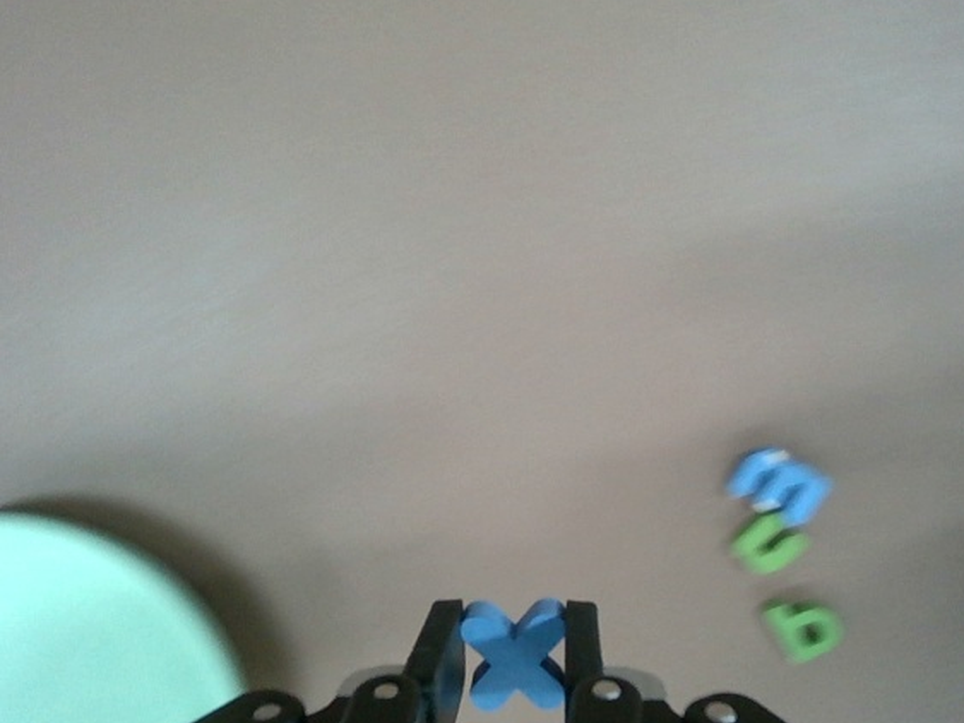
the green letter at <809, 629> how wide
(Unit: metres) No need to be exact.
About 0.03 m
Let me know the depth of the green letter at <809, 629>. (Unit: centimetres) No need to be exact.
About 31 cm
